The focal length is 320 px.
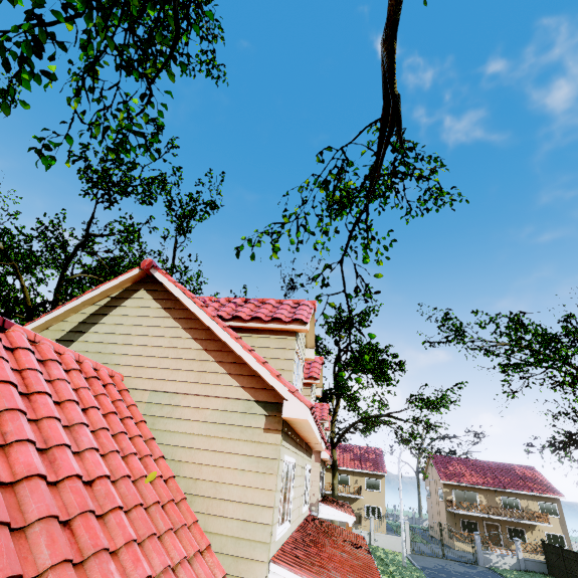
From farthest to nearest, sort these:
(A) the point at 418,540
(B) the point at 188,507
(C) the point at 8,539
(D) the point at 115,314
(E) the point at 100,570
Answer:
(A) the point at 418,540, (D) the point at 115,314, (B) the point at 188,507, (E) the point at 100,570, (C) the point at 8,539

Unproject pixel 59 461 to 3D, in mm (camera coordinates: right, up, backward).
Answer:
(-2639, -1993, -3610)

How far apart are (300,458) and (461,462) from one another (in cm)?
4762

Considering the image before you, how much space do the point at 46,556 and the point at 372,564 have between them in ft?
25.6

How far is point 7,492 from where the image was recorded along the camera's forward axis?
2887mm

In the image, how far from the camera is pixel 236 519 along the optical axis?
5590mm

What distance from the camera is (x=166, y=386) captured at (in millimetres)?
6944

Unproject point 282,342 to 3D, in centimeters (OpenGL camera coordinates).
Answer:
(-16, -127, -761)

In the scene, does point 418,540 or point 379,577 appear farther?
point 418,540

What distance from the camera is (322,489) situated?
21.8 meters

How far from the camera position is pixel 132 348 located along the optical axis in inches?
296

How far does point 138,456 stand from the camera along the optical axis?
5.38 metres

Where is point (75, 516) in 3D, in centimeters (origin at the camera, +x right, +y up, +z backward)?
(-225, -239, -331)

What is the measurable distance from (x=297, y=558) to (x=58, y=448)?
4765 mm

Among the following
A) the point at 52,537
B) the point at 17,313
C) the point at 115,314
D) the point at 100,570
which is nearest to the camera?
the point at 52,537

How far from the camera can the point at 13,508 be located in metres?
2.81

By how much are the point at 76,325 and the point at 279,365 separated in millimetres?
5342

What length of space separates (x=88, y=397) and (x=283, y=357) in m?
3.88

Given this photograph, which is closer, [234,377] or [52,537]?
[52,537]

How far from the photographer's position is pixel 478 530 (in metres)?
39.0

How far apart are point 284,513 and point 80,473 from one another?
4924mm

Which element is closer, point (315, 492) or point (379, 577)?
point (379, 577)

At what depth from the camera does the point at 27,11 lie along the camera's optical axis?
5385 mm
